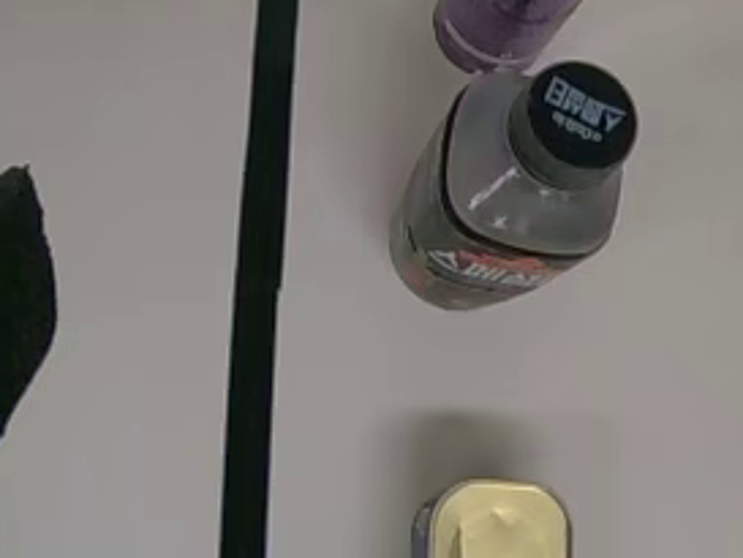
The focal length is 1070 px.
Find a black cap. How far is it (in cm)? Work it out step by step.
Pixel: (578, 107)
Edges: (529, 117), (635, 117)
Size in pixels = 635 - 529 = 106 px
Actual size ≈ 3.6 cm
Depth = focal length * actual size / size in pixels = 1070 * 3.6 / 106 = 36.3 cm
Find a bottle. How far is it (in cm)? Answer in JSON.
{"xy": [518, 181], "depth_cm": 36.0}
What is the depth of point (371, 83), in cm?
51.0
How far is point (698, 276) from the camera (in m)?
0.52
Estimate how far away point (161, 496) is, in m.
0.42
